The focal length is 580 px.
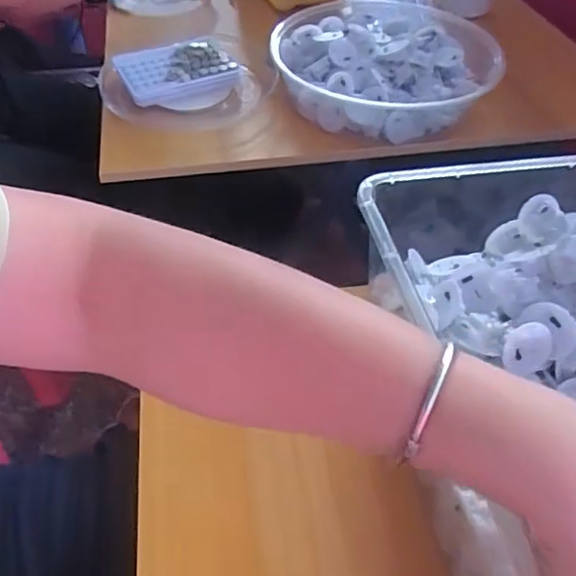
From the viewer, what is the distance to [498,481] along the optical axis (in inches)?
8.67

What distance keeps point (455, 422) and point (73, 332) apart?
16.8 centimetres

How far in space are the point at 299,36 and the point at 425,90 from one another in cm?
15.3

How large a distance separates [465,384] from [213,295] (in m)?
0.103

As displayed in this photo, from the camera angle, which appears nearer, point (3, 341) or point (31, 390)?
point (3, 341)

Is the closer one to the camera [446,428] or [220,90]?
[446,428]

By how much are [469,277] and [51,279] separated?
0.266 m

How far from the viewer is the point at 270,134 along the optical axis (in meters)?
0.589

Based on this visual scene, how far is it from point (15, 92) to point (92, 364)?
0.850 m

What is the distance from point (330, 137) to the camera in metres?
0.594

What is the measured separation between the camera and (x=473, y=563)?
332 millimetres

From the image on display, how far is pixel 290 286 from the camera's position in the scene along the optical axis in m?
0.251

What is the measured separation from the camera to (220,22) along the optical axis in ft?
2.656

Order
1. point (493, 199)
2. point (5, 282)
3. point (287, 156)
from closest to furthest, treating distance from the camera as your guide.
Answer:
point (5, 282), point (493, 199), point (287, 156)

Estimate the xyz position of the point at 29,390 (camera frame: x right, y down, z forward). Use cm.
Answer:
(-46.1, 18.1, 101.0)

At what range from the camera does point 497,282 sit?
0.394 meters

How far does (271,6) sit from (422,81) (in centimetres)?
35.2

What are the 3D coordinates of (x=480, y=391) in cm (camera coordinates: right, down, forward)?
(6.8, 3.6, 22.6)

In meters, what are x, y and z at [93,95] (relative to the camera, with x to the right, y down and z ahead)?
(-0.335, -0.331, 0.930)

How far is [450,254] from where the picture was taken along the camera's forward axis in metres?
0.443

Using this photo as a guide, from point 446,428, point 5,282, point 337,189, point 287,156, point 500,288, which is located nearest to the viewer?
point 446,428

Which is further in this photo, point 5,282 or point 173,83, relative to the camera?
point 173,83

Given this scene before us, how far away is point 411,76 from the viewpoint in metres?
0.622
